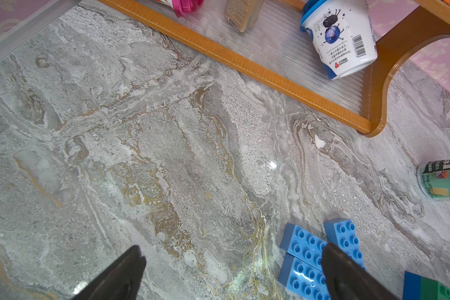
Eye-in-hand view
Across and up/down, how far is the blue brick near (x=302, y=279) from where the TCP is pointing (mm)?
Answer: Right by 78 mm / down by 132 mm
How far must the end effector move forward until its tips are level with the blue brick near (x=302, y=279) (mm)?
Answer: 62 mm
